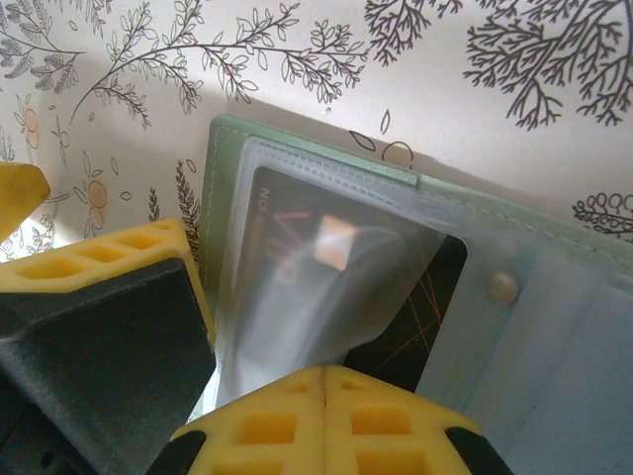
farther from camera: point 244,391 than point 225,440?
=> yes
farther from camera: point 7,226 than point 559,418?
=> yes
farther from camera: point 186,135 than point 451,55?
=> yes
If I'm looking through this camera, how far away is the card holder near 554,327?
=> 2.8 inches
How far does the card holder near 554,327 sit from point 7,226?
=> 7.6 inches
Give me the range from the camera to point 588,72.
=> 2.6 inches
